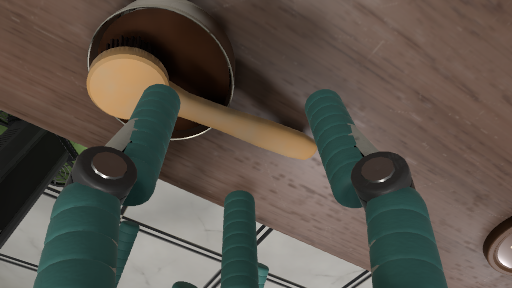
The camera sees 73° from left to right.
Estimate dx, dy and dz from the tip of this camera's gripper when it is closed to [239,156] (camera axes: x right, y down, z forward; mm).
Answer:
(-7, 5, 131)

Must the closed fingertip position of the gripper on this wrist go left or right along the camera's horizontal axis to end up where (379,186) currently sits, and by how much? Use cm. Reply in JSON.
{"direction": "right", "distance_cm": 3.4}

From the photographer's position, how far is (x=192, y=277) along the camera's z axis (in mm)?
1776

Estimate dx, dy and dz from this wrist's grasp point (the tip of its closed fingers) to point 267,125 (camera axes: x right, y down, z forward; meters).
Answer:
(0.012, -0.016, 0.080)

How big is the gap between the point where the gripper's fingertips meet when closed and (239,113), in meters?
0.077

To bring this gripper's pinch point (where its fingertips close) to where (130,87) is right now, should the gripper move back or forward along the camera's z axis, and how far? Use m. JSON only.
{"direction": "forward", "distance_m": 0.041}

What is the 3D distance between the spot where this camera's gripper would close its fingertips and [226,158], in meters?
0.134

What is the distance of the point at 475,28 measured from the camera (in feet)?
0.658

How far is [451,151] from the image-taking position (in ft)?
0.828

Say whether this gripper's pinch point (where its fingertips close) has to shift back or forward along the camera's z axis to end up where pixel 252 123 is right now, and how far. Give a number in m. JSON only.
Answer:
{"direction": "forward", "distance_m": 0.075}

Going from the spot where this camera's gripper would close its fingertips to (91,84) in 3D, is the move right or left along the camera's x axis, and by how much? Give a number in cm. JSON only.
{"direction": "left", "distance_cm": 7.4}

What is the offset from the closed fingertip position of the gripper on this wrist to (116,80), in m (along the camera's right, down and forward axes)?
(-0.062, -0.035, 0.037)

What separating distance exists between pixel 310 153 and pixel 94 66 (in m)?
0.139

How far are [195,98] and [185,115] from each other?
0.43 inches

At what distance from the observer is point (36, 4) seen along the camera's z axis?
0.200m

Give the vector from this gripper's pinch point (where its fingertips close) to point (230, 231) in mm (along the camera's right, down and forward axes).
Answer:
(-5, 30, 8)

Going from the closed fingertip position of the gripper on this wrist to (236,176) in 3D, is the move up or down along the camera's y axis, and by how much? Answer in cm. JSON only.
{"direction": "down", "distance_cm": 2.1}

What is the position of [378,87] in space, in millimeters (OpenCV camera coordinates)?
(79, -37, 224)

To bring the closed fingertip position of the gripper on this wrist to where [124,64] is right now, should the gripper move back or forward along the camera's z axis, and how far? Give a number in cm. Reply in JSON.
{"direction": "forward", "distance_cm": 3.2}
